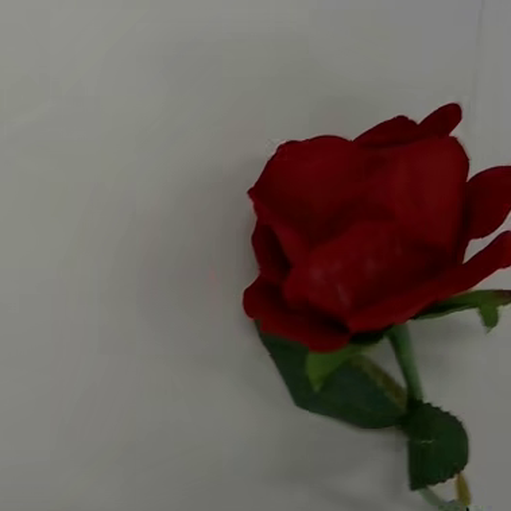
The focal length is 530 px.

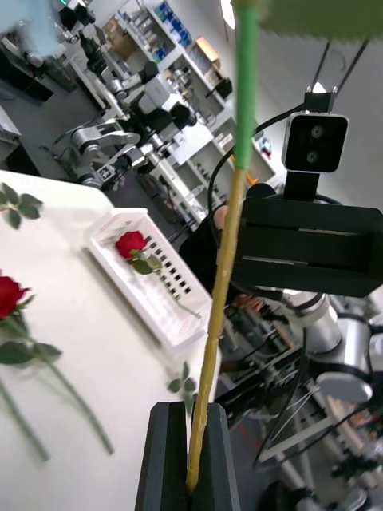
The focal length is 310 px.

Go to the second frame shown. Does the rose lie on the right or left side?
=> left
